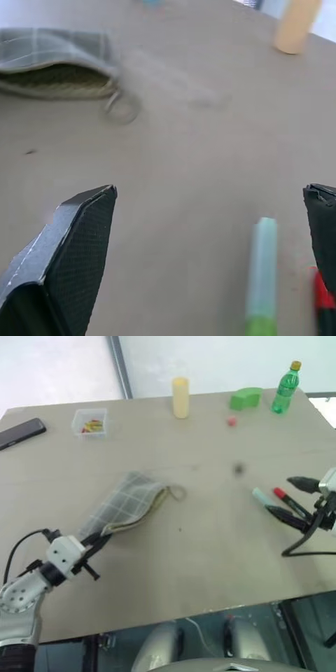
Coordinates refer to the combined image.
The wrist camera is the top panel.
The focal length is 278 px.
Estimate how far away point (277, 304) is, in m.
0.204
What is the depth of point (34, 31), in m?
0.344
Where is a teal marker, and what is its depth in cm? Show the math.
Pixel: (264, 274)
Edge pixels: (248, 276), (275, 276)
Size in pixels = 275 - 248 = 27 px
Physical size ≈ 2.0 cm
Distance from the camera = focal length × physical size / size in pixels = 278 × 2.0 / 27 = 20.6 cm
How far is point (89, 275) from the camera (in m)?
0.075
